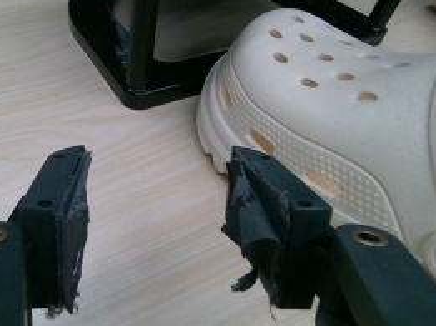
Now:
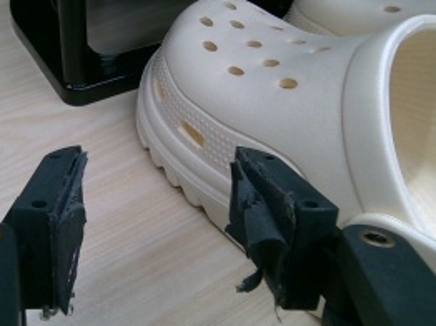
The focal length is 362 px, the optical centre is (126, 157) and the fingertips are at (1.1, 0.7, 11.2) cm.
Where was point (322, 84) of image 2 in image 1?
[405, 99]
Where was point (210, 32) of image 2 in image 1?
[279, 44]
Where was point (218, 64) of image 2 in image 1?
[290, 75]
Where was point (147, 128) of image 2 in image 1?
[210, 134]
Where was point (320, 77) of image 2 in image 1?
[402, 92]
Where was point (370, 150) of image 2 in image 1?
out of view
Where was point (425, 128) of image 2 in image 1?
out of view
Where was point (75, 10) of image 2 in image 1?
[146, 18]
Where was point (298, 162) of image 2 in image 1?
[379, 174]
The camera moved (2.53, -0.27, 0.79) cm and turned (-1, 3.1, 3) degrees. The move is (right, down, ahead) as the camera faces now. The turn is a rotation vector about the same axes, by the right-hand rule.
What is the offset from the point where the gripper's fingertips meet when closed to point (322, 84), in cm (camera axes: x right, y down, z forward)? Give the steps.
In image 1: (405, 99)
Lens distortion: small
Without the rotation = (405, 99) rotated by (1, -3.1, -3) degrees = (372, 81)
Disparity in x = 372 - 322 = 50 px
Pixels from centre = 372 - 126 = 246 px
Depth = (focal length * move right - pixels from centre * move ahead) / disparity = (362 * 2.53 - 246 * 0.79) / 50 = (915.86 - 194.34) / 50 = 721.52 / 50 = 14.4 cm
Right of the camera = (x - centre x) * depth / focal length = (322 - 126) * 14.4 / 362 = 7.8 cm
Down from the camera = (y - centre y) * depth / focal length = (84 - 157) * 14.4 / 362 = -2.9 cm
Offset = (right, down, depth) - fingertips = (7.8, -2.9, 14.4) - (1.1, 0.7, 11.2) = (6.7, -3.6, 3.2) cm
Would the fingertips close on that exact spot? no
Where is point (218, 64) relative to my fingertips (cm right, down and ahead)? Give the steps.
In image 1: (290, 75)
Lens distortion: small
Without the rotation = (290, 75) rotated by (1, -3.1, -3) degrees = (263, 62)
Disparity in x = 263 - 218 = 45 px
Pixels from centre = 263 - 126 = 137 px
Depth = (focal length * move right - pixels from centre * move ahead) / disparity = (362 * 2.53 - 137 * 0.79) / 45 = (915.86 - 108.23) / 45 = 807.63 / 45 = 17.9 cm
Right of the camera = (x - centre x) * depth / focal length = (218 - 126) * 17.9 / 362 = 4.5 cm
Down from the camera = (y - centre y) * depth / focal length = (64 - 157) * 17.9 / 362 = -4.6 cm
Offset = (right, down, depth) - fingertips = (4.5, -4.6, 17.9) - (1.1, 0.7, 11.2) = (3.4, -5.3, 6.7) cm
Would the fingertips close on that exact spot? no
